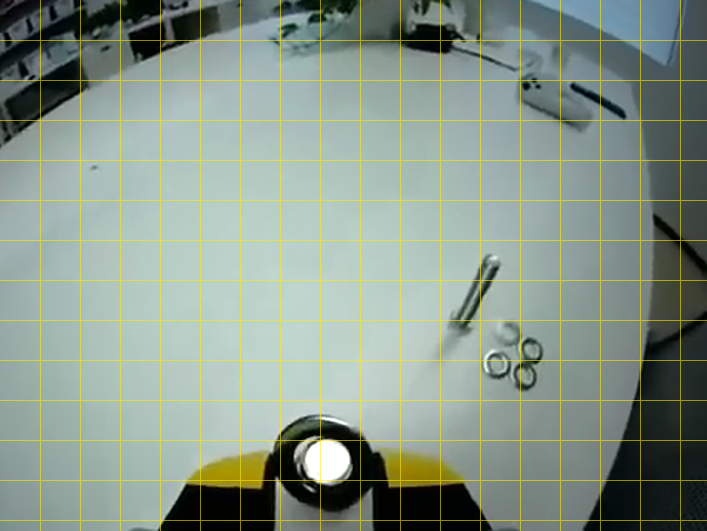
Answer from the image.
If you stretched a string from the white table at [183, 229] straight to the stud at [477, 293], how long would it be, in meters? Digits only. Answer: 0.233
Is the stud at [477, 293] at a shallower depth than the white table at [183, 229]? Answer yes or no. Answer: yes
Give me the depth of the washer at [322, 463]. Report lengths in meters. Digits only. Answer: 0.104
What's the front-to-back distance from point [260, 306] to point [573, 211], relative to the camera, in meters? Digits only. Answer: 0.088
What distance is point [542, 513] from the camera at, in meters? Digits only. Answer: 0.136
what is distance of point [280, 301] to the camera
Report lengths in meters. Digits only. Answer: 0.224
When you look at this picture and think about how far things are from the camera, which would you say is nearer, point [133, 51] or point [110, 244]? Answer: point [110, 244]
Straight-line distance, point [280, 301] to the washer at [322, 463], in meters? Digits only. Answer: 0.133
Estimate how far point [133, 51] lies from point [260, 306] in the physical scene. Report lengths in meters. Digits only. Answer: 3.451
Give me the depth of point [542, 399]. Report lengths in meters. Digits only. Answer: 0.183
